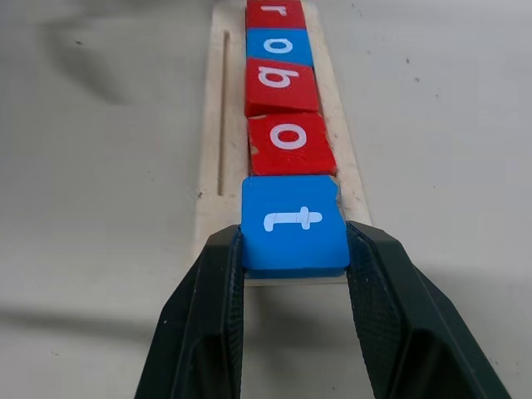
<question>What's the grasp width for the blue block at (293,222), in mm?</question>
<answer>About 30 millimetres, judging by the image.</answer>
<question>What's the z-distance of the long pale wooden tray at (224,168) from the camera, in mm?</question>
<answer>Around 128 millimetres.</answer>
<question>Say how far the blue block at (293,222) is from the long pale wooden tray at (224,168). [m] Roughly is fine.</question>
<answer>The distance is about 0.04 metres.</answer>
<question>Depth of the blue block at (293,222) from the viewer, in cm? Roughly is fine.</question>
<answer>The blue block at (293,222) sits about 9 centimetres away.</answer>
